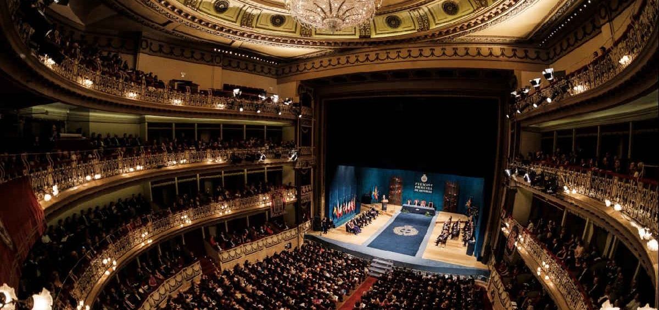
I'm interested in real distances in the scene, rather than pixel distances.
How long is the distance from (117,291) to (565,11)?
18264 millimetres

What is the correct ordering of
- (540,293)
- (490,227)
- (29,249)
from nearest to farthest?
(29,249) < (540,293) < (490,227)

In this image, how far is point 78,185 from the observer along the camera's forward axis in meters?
8.52

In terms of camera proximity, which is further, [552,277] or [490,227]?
[490,227]

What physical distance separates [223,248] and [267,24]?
36.9 feet

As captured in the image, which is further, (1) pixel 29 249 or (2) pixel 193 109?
(2) pixel 193 109

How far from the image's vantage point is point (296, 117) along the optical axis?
65.7 ft

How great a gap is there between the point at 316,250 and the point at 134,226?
31.1ft

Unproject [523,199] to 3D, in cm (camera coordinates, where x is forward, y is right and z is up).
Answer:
(1476, 900, -209)

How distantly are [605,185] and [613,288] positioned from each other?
242cm

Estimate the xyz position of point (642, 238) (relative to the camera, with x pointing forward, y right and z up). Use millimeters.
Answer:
(5387, 5302, -1422)

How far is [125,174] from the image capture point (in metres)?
11.0

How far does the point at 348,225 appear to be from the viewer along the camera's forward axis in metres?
22.4

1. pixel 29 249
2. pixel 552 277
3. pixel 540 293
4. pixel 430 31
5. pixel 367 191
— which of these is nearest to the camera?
pixel 29 249

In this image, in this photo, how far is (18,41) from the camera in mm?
5074

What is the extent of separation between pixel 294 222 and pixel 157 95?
1153 cm

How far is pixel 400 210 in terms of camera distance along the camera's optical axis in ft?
93.7

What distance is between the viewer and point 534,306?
10.1 meters

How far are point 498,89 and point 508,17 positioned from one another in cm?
530

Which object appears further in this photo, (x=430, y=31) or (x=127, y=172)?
(x=430, y=31)

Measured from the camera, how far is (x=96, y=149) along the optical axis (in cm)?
980

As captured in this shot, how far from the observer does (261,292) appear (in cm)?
1300

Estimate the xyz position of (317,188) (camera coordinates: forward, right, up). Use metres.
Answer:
(21.84, -0.81, -2.30)
